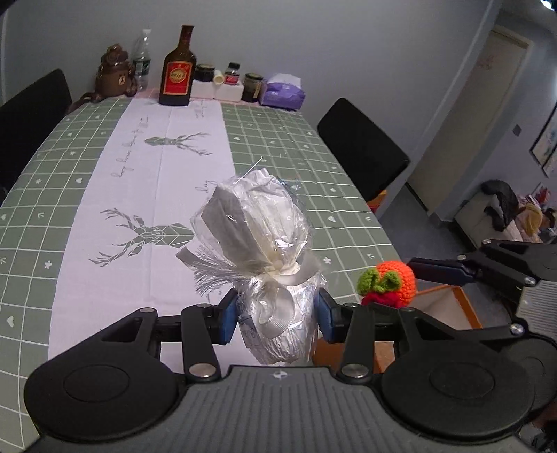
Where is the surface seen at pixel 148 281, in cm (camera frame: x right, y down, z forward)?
(-17.2, 6.4, 30.3)

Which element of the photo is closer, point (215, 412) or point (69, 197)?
point (215, 412)

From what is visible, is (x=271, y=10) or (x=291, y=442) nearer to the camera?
(x=291, y=442)

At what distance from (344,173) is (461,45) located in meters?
1.112

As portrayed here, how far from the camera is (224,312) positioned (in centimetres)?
11.0

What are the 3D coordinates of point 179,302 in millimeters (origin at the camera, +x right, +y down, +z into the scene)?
(-126, 87, 300)

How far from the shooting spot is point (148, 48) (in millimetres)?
615

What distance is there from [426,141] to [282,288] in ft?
4.982

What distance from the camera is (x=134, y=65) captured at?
61.9 centimetres

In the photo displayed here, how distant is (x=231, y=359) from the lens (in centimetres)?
27.2

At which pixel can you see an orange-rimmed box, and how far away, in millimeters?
(449, 307), 326 millimeters

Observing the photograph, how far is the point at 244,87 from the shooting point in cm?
79.7

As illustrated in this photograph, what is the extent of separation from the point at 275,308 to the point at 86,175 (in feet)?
1.546

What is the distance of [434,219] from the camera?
220.6 cm

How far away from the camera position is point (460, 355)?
0.183 feet

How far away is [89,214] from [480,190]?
2.754 meters

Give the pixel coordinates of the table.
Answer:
(285, 146)

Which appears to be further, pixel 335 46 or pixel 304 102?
pixel 304 102

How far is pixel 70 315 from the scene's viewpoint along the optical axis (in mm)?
229
